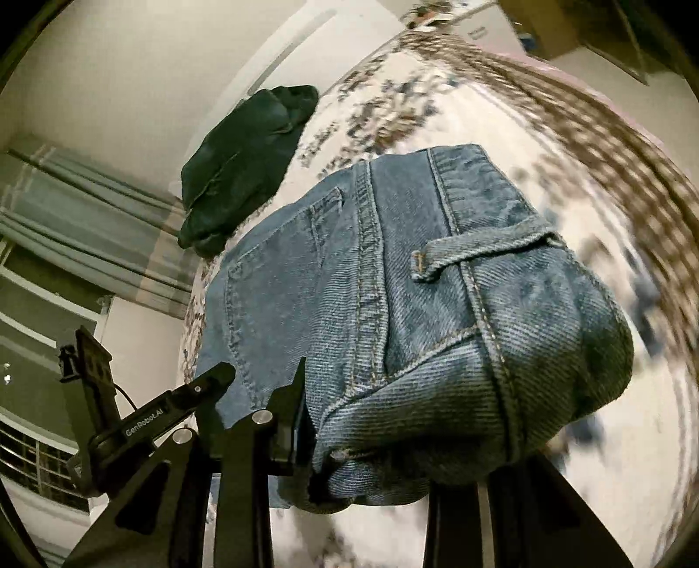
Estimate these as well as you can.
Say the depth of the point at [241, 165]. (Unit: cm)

79.1 cm

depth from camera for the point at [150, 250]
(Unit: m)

1.321 m

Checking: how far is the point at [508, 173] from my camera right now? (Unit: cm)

21.3 cm

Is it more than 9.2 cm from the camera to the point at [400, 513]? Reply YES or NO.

YES

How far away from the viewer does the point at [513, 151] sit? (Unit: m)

0.210 m

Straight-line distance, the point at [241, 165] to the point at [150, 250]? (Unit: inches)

40.7 in

